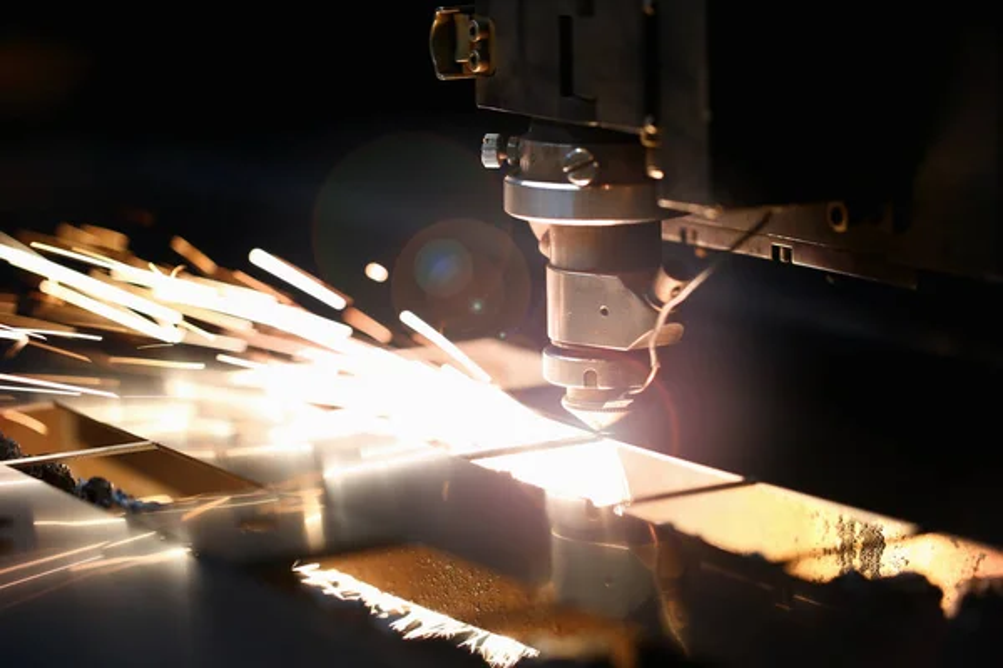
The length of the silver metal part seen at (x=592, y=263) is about fifteen centimetres.
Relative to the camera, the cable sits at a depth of one hundred twenty centimetres.
